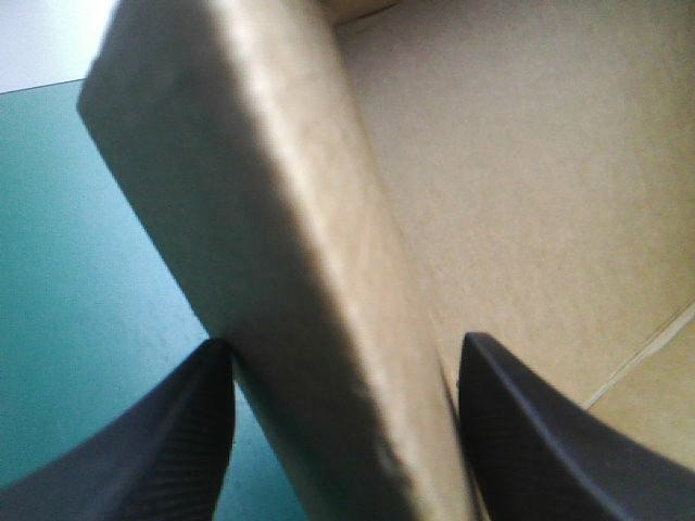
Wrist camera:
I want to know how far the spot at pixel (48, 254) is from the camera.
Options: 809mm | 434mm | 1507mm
434mm
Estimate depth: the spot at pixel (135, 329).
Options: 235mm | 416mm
416mm
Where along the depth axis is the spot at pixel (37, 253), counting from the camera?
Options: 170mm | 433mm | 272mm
433mm
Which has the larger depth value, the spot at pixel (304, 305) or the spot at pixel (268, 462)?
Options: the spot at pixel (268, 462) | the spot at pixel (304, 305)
the spot at pixel (268, 462)
